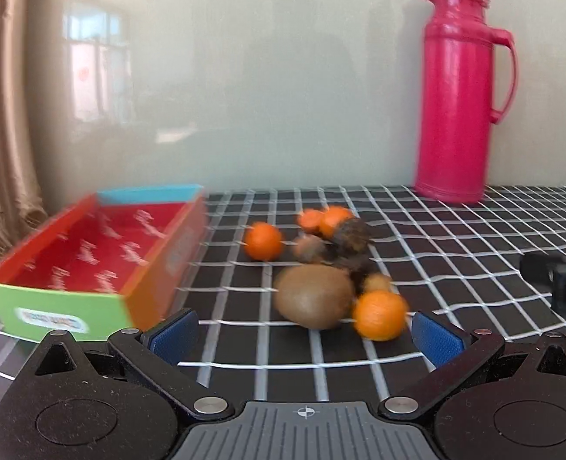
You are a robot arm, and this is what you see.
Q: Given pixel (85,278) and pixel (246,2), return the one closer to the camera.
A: Pixel (85,278).
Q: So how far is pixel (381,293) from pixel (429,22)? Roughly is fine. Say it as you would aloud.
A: Four hundred sixty-six millimetres.
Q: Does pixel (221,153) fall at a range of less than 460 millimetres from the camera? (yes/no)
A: No.
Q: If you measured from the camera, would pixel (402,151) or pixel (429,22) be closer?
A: Pixel (429,22).
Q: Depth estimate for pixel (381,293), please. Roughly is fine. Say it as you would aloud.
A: Two hundred twenty-eight millimetres.
